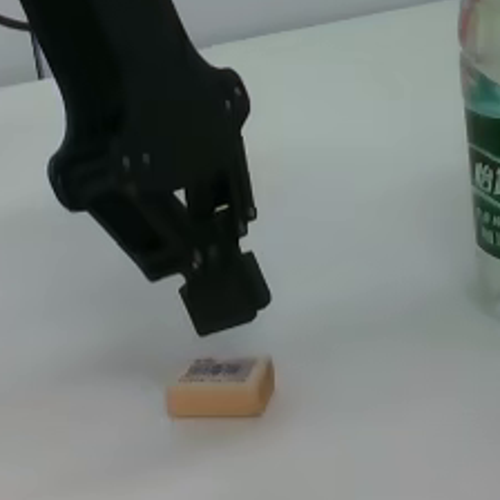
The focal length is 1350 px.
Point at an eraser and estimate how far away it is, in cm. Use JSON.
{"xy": [224, 387], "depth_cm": 43.8}
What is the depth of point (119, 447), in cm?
43.5
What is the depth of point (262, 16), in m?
0.970
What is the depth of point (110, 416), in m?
0.456
